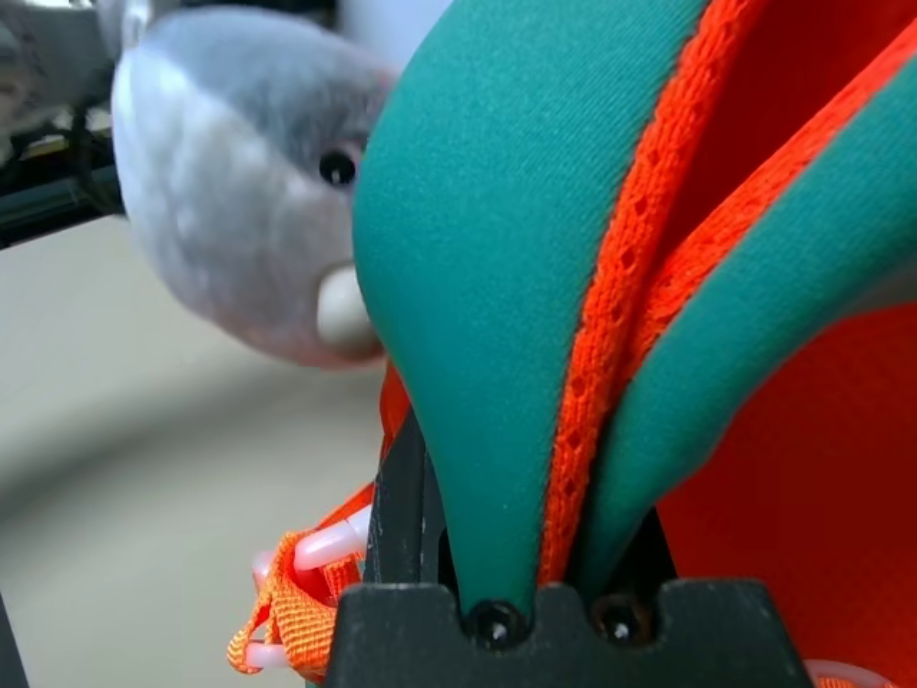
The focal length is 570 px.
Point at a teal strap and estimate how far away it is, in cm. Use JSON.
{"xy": [841, 228], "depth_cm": 5.2}
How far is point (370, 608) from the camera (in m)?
0.065
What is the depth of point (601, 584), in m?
0.072
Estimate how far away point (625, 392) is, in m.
0.064
